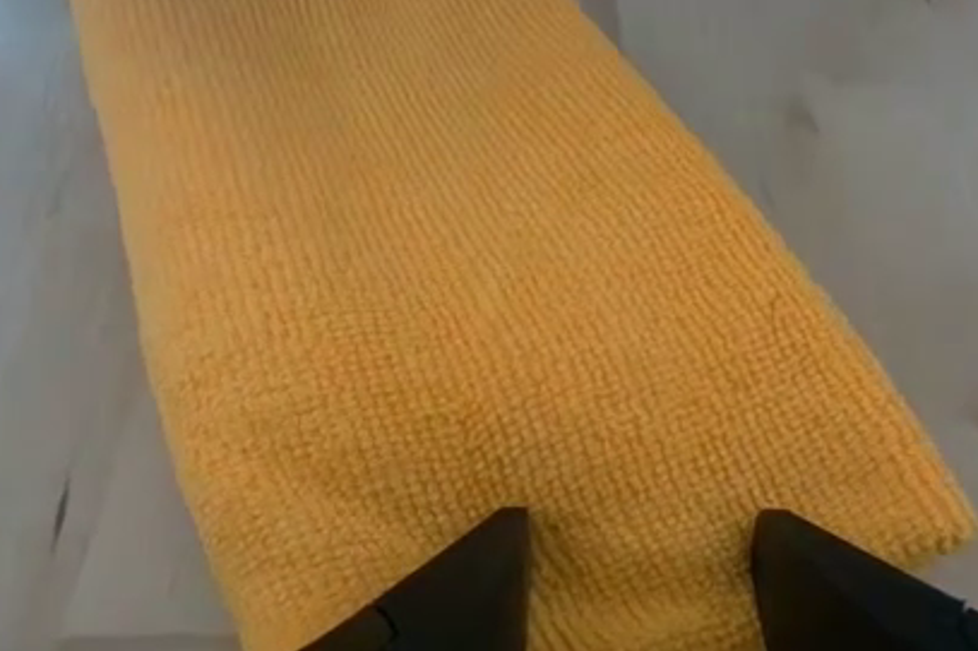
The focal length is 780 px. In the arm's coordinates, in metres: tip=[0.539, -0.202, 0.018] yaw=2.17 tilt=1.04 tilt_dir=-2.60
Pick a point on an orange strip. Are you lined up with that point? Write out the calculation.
Orange strip: at (628, 498)
Spot straight below the gripper: (656, 553)
Offset right in the picture ≈ -0.004 m
Offset up in the picture ≈ 0.008 m
Picture right, in the arm's axes = (cos(yaw), sin(yaw)) = (cos(2.17), sin(2.17)) = (-0.564, 0.826)
Picture up, in the arm's axes = (-sin(yaw), cos(yaw)) = (-0.826, -0.564)
Move = offset right × picture right + offset up × picture up = -0.004 × (-0.564, 0.826) + 0.008 × (-0.826, -0.564) = (-0.004, -0.008) m
Goal = tip + move = (0.539, -0.202) + (-0.004, -0.008) = (0.535, -0.210) m
Distance to move = √((-0.004)² + (-0.008)²) = 0.009 m
Lined up (within 0.02 m)? 0.009 < 0.02, so yes
